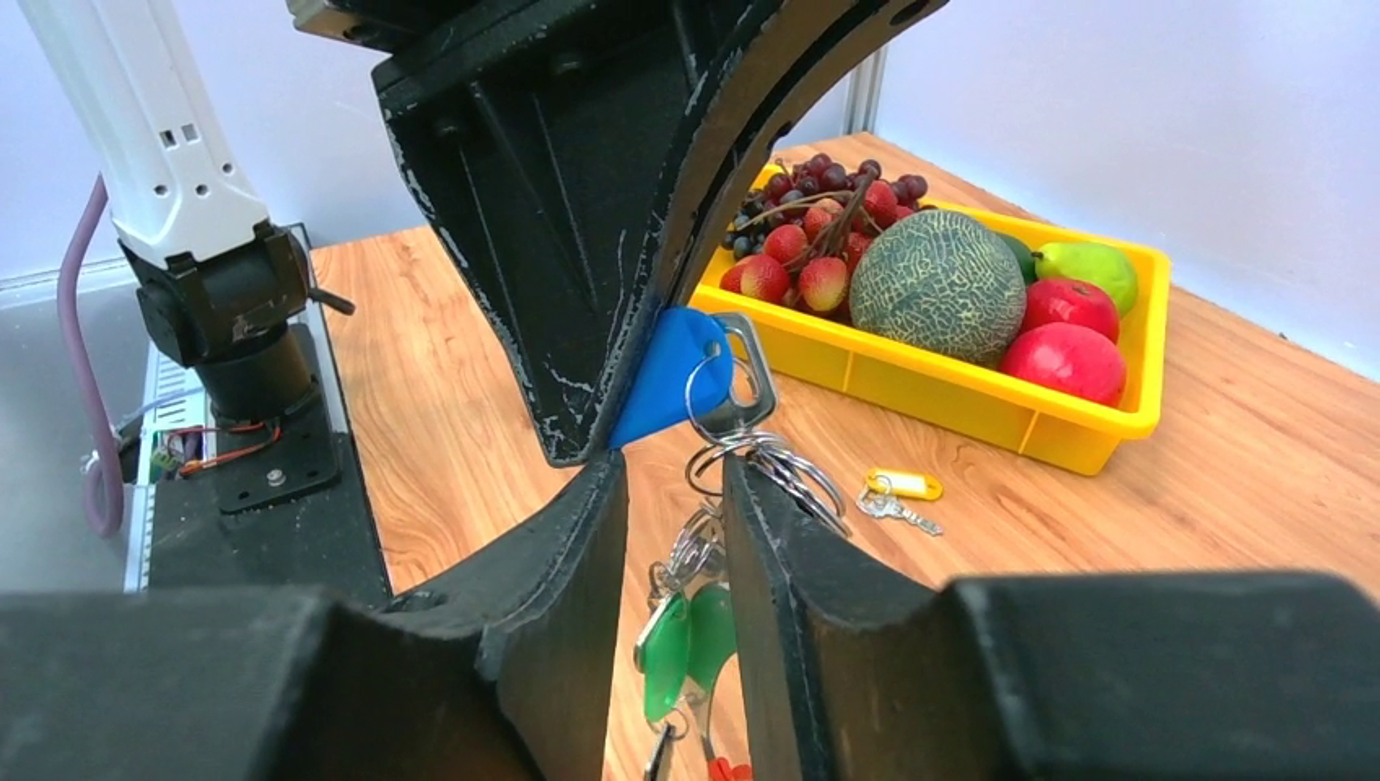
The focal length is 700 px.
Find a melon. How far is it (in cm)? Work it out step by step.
Position in the image: (936, 293)
Opposite edges: (862, 256), (1024, 306)
Size in the image = √((1024 − 862)² + (306 − 256)²) = 170 px
Real size ≈ 11.2 cm
Depth = focal length × real size ÷ size in the image = 700 × 11.2 ÷ 170 = 46.1 cm
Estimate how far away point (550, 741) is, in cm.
6.8
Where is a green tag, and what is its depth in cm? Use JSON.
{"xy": [672, 654], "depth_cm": 17.5}
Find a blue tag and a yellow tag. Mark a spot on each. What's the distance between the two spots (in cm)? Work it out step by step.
Blue tag: at (687, 334), depth ≈ 13.7 cm
Yellow tag: at (889, 480), depth ≈ 44.4 cm
Offset in the image plane ≈ 14.8 cm
Depth offset = 44.4 − 13.7 = 30.7 cm
Distance = √(offset in the image plane² + depth offset²) = √(14.8² + 30.7²) = 34.1 cm
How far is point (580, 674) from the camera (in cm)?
8.1
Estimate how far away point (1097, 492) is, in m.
0.448
